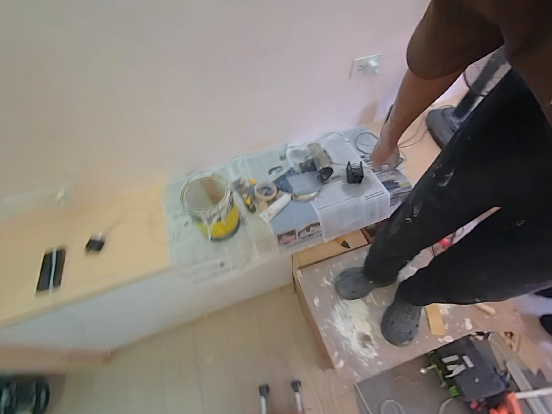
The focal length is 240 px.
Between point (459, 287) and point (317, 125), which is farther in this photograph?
point (317, 125)

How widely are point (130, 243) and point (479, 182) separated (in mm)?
1086

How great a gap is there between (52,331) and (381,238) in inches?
58.20

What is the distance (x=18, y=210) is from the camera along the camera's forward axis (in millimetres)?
935

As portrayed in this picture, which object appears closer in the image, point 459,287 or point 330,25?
point 459,287

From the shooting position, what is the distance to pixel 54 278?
901 millimetres

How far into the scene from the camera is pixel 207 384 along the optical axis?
1.822 m

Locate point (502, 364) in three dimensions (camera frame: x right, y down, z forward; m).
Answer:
(1.259, 0.875, 1.363)

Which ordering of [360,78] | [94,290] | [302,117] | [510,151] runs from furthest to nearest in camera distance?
1. [302,117]
2. [360,78]
3. [94,290]
4. [510,151]

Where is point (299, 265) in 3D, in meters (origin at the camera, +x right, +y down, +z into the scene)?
(0.112, 0.280, 1.174)

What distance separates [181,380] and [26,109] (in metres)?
1.879

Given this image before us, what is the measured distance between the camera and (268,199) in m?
1.016

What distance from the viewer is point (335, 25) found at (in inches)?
33.04

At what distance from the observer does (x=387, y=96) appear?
1121 mm

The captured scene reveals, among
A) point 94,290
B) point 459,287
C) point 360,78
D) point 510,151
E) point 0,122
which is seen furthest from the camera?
point 360,78

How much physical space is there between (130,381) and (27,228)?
1.357m

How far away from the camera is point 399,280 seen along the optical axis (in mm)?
1054

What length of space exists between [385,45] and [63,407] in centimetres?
254.5

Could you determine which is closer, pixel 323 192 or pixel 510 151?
pixel 510 151

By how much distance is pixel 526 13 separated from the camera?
186 mm

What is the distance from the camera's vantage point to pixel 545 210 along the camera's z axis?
0.426m

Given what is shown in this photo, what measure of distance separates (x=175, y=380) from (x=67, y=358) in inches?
30.37

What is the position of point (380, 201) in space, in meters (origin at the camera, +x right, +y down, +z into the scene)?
(0.437, -0.022, 1.023)
